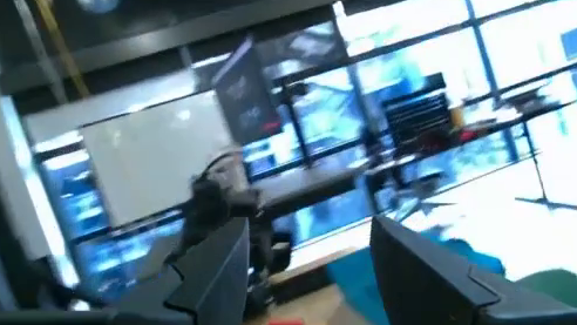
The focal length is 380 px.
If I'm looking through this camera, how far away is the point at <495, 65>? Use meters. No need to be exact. 3.5 m from the camera.
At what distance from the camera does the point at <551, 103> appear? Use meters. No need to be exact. Around 3.2 m.
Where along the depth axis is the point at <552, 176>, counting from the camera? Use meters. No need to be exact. I'd estimate 3.3 m.
